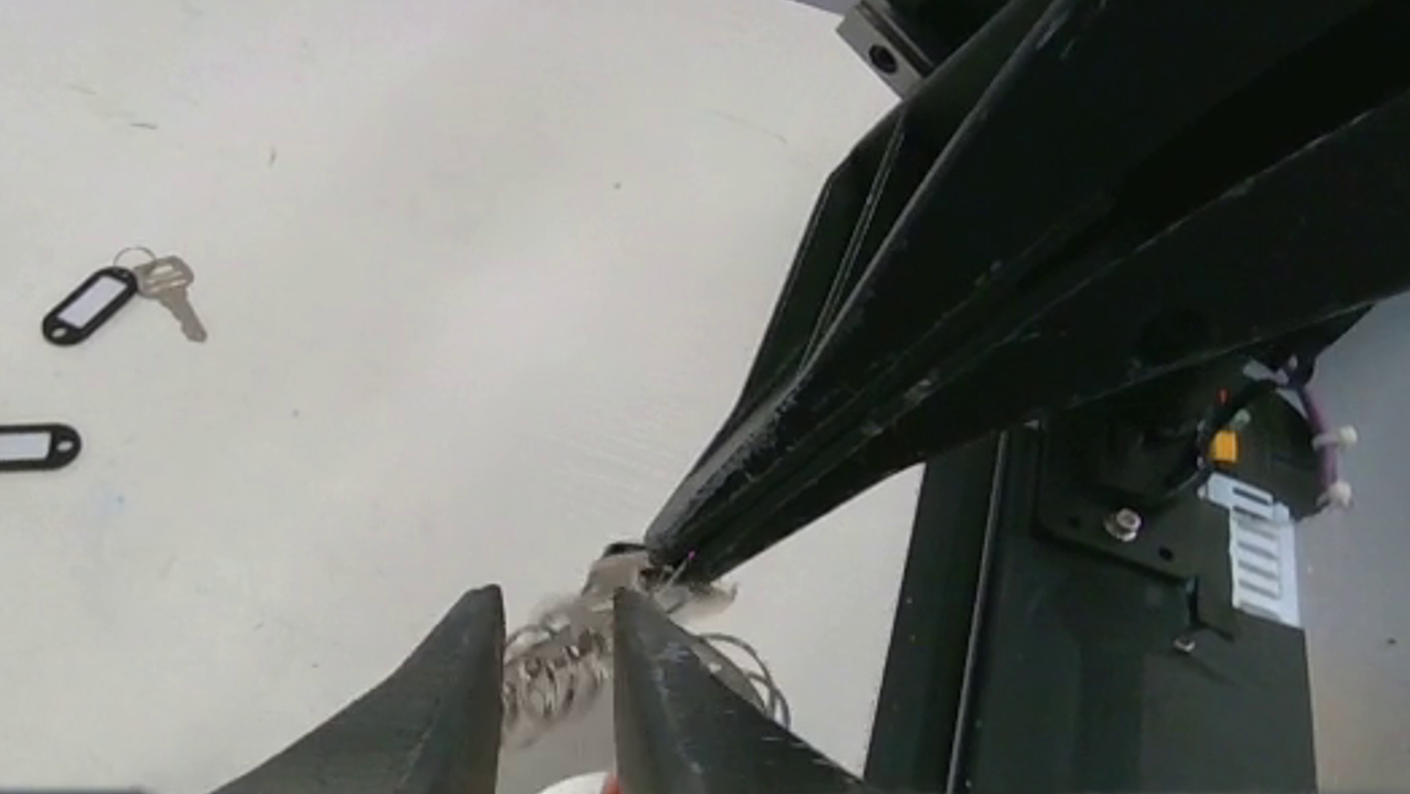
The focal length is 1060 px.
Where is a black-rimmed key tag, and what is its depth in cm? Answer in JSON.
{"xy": [95, 300], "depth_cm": 45.8}
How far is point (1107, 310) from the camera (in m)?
0.13
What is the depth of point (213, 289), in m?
0.47
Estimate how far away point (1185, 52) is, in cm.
10.9
